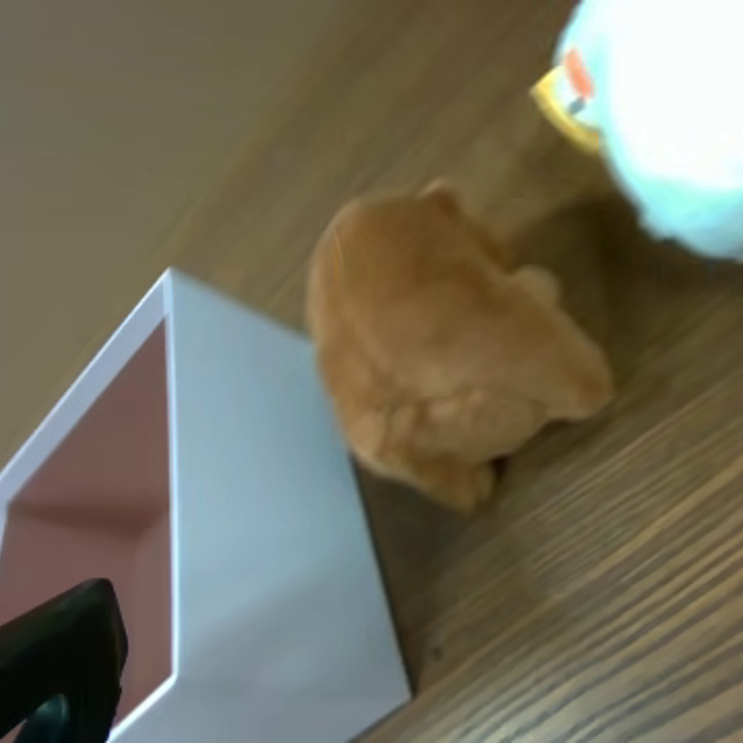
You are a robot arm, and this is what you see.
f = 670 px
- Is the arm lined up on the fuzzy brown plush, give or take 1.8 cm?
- Yes.
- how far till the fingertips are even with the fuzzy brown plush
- Looks like 10.7 cm.
